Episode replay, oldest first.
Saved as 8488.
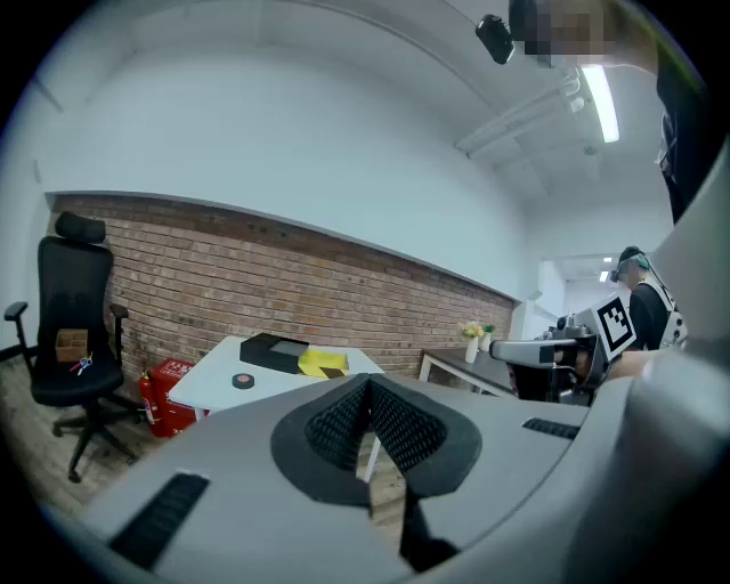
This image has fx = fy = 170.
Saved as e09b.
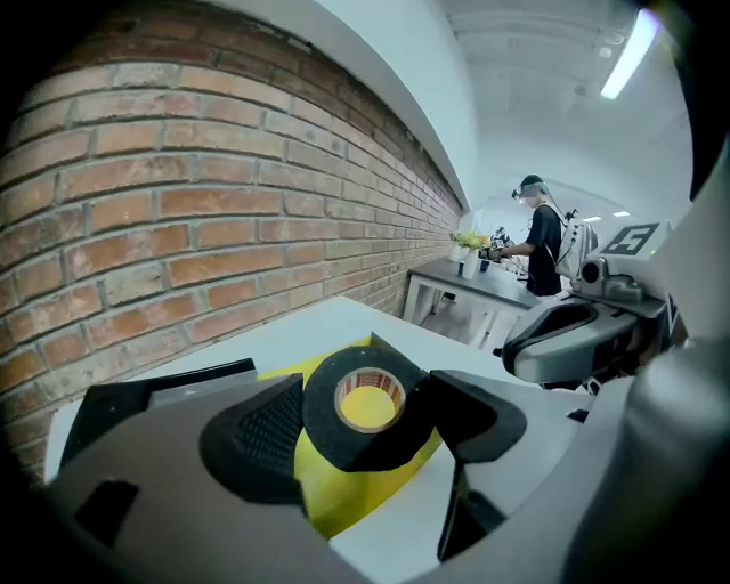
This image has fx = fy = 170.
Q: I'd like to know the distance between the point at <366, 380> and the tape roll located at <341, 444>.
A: 0.04 m
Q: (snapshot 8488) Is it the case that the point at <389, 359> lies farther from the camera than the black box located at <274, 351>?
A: yes
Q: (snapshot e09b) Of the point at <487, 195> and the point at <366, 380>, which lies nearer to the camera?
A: the point at <366, 380>
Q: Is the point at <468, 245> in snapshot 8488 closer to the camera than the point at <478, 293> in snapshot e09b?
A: no
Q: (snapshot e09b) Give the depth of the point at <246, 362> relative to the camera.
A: 0.17 m
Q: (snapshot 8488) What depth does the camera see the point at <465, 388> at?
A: 1.67 m
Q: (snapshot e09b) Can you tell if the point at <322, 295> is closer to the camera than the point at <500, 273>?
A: yes
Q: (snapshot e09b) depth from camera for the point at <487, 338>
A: 1.67 m
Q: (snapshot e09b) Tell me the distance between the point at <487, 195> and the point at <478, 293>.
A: 2.49 m
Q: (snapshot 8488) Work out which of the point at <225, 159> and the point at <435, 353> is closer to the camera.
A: the point at <225, 159>
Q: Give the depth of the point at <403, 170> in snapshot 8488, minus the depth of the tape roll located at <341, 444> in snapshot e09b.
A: 0.98 m
